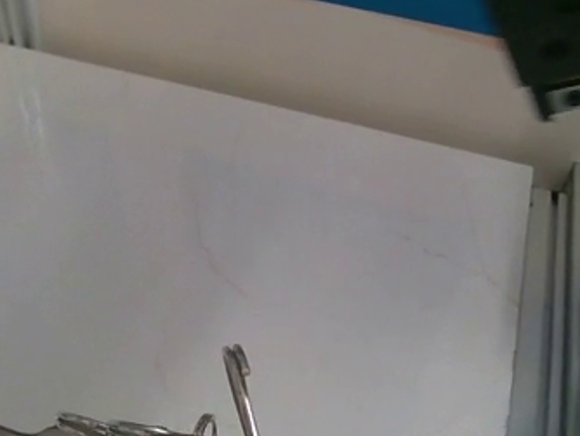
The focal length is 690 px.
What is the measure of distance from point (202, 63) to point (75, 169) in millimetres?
246

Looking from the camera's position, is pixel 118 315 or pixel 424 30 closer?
pixel 118 315

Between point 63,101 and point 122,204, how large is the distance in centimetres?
21.4

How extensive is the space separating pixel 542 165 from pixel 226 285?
427 millimetres

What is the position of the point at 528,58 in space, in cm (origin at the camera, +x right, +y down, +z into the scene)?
(5.2, -3.5, 15.3)

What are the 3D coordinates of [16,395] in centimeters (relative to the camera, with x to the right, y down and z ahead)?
(-20.3, 13.1, 49.1)

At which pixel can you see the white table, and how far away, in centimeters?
[228,212], 67.6 centimeters

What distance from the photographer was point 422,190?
731 mm

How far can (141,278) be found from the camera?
595 mm

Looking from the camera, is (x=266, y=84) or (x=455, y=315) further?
(x=266, y=84)

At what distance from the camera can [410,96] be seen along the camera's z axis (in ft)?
2.658

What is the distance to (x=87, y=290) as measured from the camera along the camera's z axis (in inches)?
22.77

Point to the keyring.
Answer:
(247, 412)

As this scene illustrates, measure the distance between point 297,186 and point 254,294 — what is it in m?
0.165

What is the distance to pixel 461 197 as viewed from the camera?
28.66 inches

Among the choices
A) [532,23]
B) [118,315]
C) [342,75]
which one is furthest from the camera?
[342,75]

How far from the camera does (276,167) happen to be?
741mm

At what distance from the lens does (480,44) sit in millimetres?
751

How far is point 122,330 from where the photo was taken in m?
0.547
